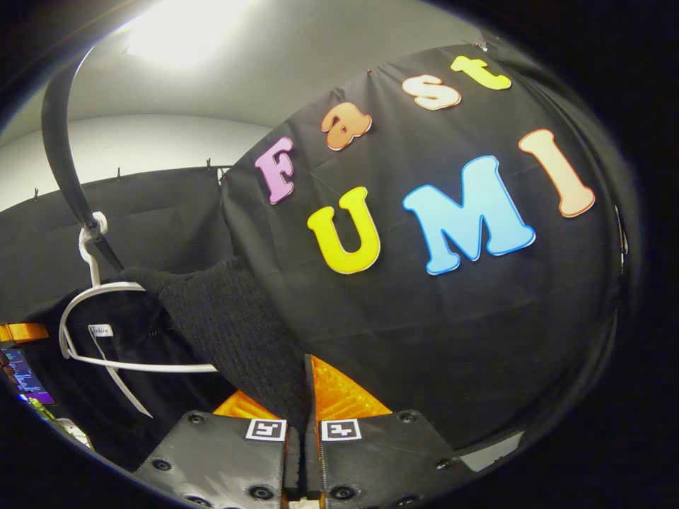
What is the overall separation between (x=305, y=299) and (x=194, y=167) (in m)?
1.081

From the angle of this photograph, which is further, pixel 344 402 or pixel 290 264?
pixel 290 264

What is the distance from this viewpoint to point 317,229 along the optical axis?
0.866m

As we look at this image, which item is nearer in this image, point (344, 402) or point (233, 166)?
point (344, 402)

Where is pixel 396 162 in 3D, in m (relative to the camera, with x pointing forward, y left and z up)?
(0.669, -0.196, 0.338)

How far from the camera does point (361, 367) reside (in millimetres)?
773

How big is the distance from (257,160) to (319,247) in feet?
2.131

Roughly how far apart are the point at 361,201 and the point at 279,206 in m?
0.415

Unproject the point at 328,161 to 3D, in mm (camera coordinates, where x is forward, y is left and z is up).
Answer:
(814, 31, 410)

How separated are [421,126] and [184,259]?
1273mm

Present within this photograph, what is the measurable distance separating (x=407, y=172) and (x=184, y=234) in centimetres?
111.9

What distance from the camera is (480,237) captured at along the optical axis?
54.2 cm

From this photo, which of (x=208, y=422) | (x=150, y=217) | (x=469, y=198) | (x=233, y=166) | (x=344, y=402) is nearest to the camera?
(x=208, y=422)

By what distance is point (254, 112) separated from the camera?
2261 mm

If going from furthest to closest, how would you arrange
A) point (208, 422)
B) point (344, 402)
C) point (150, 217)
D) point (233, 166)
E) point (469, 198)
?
1. point (233, 166)
2. point (150, 217)
3. point (469, 198)
4. point (344, 402)
5. point (208, 422)

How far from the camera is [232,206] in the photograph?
1173mm

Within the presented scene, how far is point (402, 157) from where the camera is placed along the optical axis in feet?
2.148

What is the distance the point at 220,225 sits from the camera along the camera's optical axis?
3.934 feet

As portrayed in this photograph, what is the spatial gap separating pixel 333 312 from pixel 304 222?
424 millimetres

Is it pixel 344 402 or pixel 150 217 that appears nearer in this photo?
pixel 344 402

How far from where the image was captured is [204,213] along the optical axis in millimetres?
1109

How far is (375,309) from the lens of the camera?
2.440ft

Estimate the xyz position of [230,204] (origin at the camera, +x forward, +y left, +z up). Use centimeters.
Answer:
(118.2, 62.7, 33.9)
